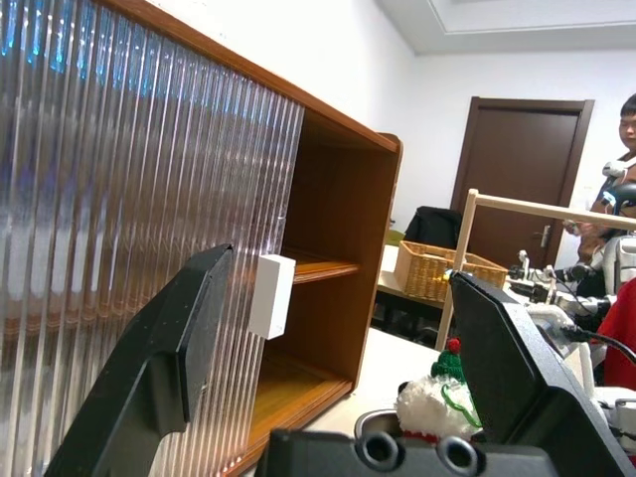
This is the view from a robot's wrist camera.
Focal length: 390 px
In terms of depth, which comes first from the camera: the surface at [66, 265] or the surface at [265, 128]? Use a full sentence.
Checking the surface at [66, 265] against the surface at [265, 128], the one with less depth is the surface at [66, 265].
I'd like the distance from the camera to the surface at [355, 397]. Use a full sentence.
Along the camera's viewing axis, the surface at [355, 397] is 50.7 cm out.
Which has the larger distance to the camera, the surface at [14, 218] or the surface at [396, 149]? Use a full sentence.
Between the surface at [396, 149] and the surface at [14, 218], the one that lies farther from the camera is the surface at [396, 149].
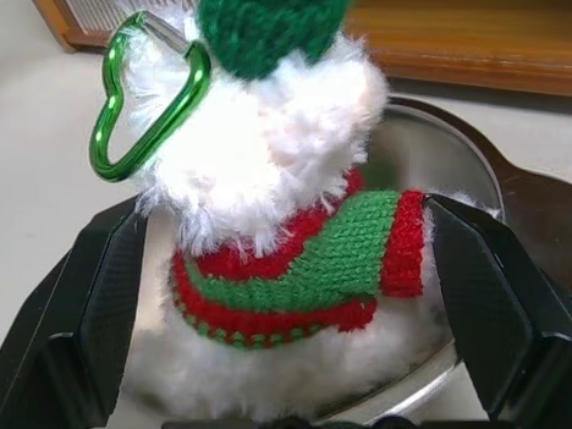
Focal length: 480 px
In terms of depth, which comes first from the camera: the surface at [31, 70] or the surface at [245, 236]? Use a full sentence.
Checking the surface at [31, 70] against the surface at [245, 236], the one with less depth is the surface at [245, 236].
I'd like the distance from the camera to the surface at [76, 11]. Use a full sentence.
Along the camera's viewing axis, the surface at [76, 11] is 36.8 cm out.
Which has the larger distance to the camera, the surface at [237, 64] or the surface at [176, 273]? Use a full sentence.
Between the surface at [176, 273] and the surface at [237, 64], the one that lies farther from the camera is the surface at [176, 273].
